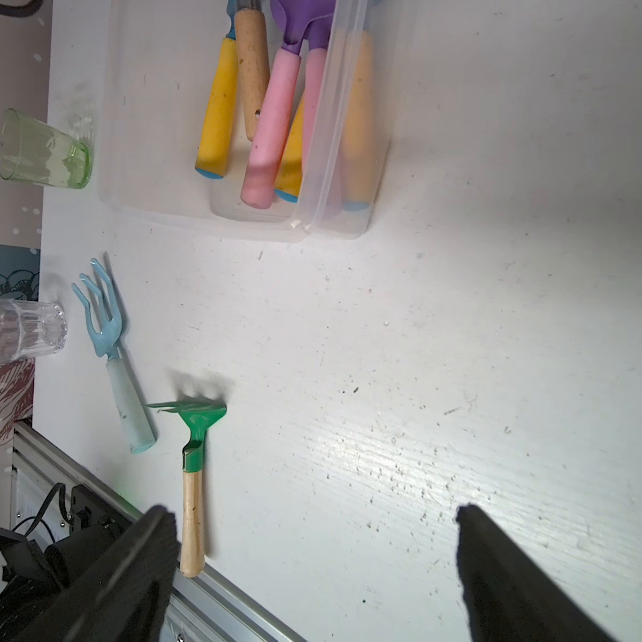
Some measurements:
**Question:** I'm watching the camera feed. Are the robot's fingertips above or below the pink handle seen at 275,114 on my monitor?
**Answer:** below

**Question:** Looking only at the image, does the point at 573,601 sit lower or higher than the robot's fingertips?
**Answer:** lower

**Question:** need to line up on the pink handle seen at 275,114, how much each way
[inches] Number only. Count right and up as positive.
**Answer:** -1.0, +3.7

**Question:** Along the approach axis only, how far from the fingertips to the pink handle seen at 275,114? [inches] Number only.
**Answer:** 8.9

